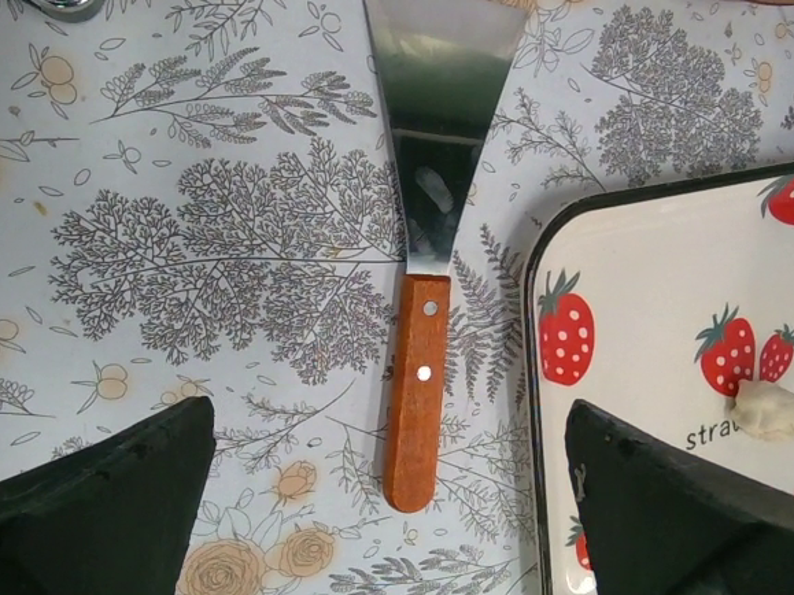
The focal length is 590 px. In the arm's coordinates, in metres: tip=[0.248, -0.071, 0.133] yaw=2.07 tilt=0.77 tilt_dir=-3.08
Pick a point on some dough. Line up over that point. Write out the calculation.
Dough: at (771, 411)
Where the gripper would land: (281, 328)
Gap right in the image ~ 0.291 m
Gap up in the image ~ -0.065 m
Image right, in the arm's axes = (cos(yaw), sin(yaw)) = (cos(2.07), sin(2.07)) = (-0.479, 0.878)
Image up, in the arm's axes = (-sin(yaw), cos(yaw)) = (-0.878, -0.479)
Move = gap right * image right + gap up * image up = 0.291 * (-0.479, 0.878) + (-0.065) * (-0.878, -0.479) = (-0.082, 0.287) m
New position = tip + move = (0.248, -0.071) + (-0.082, 0.287) = (0.166, 0.216) m
Distance to move = sqrt((-0.082)**2 + 0.287**2) = 0.298 m
Lined up already (within 0.02 m)? 0.298 >= 0.02, so no
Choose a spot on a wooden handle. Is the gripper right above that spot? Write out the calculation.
Wooden handle: at (424, 316)
Where the gripper would land: (281, 328)
Gap right in the image ~ 0.064 m
Gap up in the image ~ 0.004 m
Image right, in the arm's axes = (cos(yaw), sin(yaw)) = (cos(2.07), sin(2.07)) = (-0.479, 0.878)
Image up, in the arm's axes = (-sin(yaw), cos(yaw)) = (-0.878, -0.479)
Move = gap right * image right + gap up * image up = 0.064 * (-0.479, 0.878) + 0.004 * (-0.878, -0.479) = (-0.034, 0.054) m
New position = tip + move = (0.248, -0.071) + (-0.034, 0.054) = (0.214, -0.017) m
Distance to move = sqrt((-0.034)**2 + 0.054**2) = 0.064 m
Lined up (within 0.02 m)? 0.064 >= 0.02, so no
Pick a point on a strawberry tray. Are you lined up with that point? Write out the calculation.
Strawberry tray: at (754, 274)
Where the gripper would land: (281, 328)
Gap right in the image ~ 0.294 m
Gap up in the image ~ 0.016 m
Image right, in the arm's axes = (cos(yaw), sin(yaw)) = (cos(2.07), sin(2.07)) = (-0.479, 0.878)
Image up, in the arm's axes = (-sin(yaw), cos(yaw)) = (-0.878, -0.479)
Move = gap right * image right + gap up * image up = 0.294 * (-0.479, 0.878) + 0.016 * (-0.878, -0.479) = (-0.155, 0.250) m
New position = tip + move = (0.248, -0.071) + (-0.155, 0.250) = (0.093, 0.179) m
Distance to move = sqrt((-0.155)**2 + 0.250**2) = 0.294 m
Lined up (within 0.02 m)? 0.294 >= 0.02, so no
